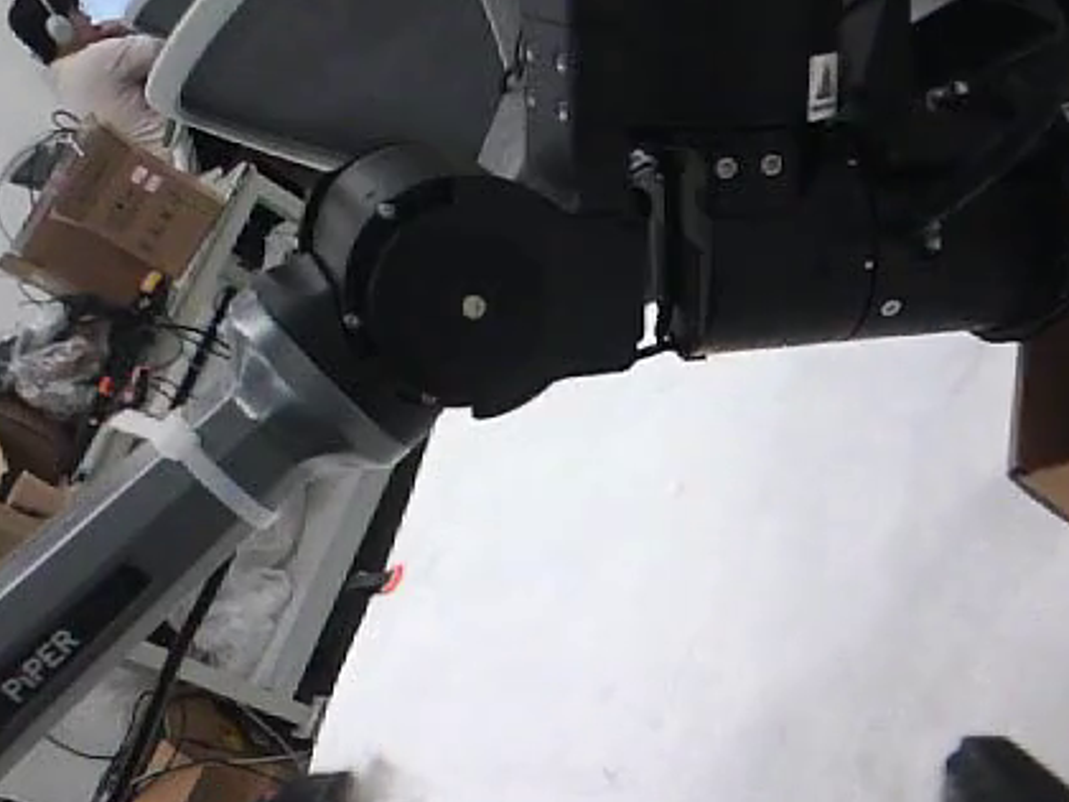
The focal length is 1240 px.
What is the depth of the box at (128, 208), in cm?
231.5
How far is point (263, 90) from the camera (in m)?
1.268
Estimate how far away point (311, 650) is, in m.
2.459
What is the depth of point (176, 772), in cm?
229.9
